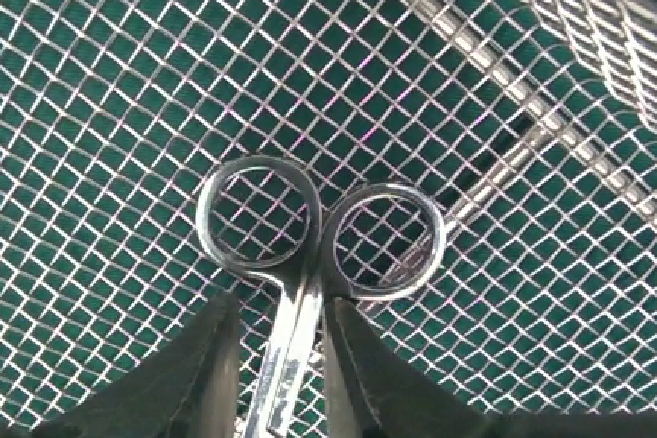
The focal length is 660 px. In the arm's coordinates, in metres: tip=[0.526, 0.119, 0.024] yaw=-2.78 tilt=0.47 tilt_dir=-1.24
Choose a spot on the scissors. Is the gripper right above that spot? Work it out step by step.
Scissors: at (306, 271)
Going straight down, the gripper lands at: (278, 312)
Offset right in the picture ~ 0.006 m
Offset up in the picture ~ 0.011 m
Picture right, in the arm's axes = (cos(yaw), sin(yaw)) = (cos(-2.78), sin(-2.78)) = (-0.935, -0.354)
Picture up, in the arm's axes = (-sin(yaw), cos(yaw)) = (0.354, -0.935)
Move = offset right * picture right + offset up * picture up = 0.006 * (-0.935, -0.354) + 0.011 * (0.354, -0.935) = (-0.002, -0.012) m
Target = tip + move = (0.526, 0.119) + (-0.002, -0.012) = (0.524, 0.107) m
Length of the move = sqrt((-0.002)**2 + (-0.012)**2) = 0.012 m
Lined up (within 0.02 m)? 0.012 < 0.02, so yes
